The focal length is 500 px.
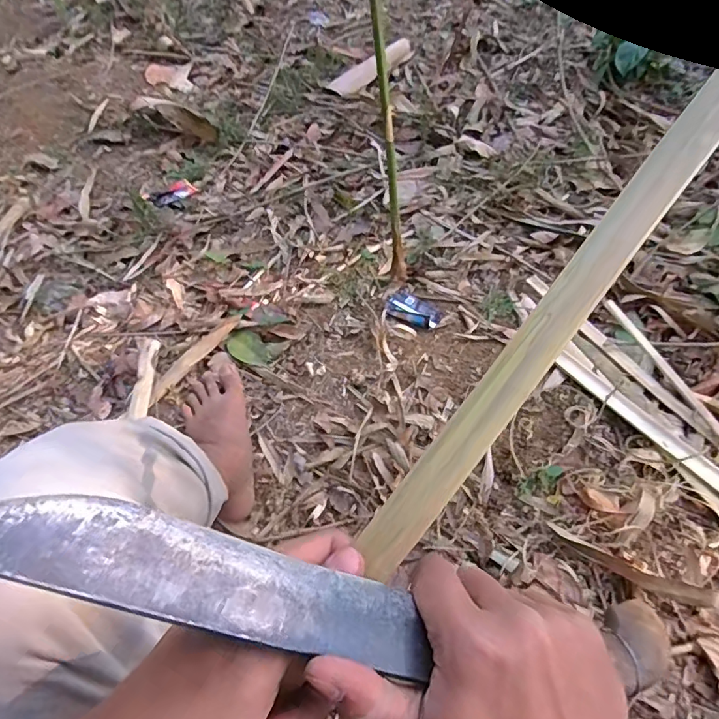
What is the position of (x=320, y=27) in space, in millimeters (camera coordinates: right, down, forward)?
(-135, -1135, 1699)

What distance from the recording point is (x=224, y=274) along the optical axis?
3.302 feet

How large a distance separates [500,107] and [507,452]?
0.991m

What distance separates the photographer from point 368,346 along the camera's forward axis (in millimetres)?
840

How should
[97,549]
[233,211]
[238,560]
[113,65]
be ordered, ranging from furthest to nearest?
[113,65]
[233,211]
[238,560]
[97,549]

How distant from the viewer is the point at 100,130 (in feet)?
4.482

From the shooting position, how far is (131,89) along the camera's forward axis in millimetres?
1473

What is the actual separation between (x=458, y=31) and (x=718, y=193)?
101.3 centimetres

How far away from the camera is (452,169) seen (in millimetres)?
1183

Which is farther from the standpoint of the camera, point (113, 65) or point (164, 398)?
point (113, 65)

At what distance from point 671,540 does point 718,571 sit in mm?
56

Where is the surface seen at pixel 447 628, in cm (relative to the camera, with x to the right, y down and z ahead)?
(3.7, 11.2, 20.7)

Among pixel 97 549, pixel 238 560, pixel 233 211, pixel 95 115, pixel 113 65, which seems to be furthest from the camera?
pixel 113 65

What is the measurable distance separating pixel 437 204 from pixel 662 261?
1.520ft

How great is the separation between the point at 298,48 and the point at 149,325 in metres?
1.145

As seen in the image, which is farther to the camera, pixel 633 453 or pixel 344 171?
pixel 344 171

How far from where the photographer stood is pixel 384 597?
222mm

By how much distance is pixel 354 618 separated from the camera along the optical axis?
0.207 meters

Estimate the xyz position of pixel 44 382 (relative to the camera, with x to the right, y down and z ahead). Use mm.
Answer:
(-534, 39, 844)

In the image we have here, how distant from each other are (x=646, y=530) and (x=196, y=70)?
5.604ft

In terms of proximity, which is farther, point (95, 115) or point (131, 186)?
point (95, 115)

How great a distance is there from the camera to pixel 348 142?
4.192 feet

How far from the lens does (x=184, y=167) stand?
1257 millimetres
